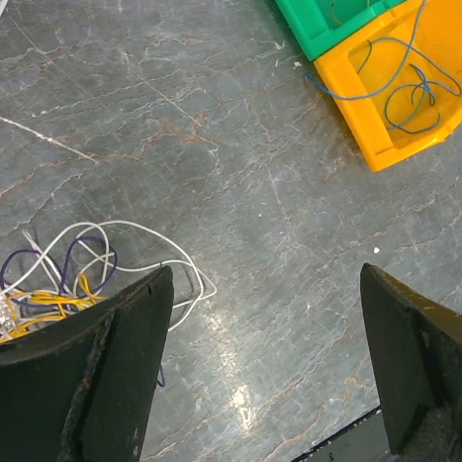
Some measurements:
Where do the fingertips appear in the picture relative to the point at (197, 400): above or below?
above
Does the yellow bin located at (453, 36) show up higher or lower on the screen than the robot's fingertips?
higher
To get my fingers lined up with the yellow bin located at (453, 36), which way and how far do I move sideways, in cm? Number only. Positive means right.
+20.0
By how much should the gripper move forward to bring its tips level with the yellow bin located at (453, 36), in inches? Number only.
13.3
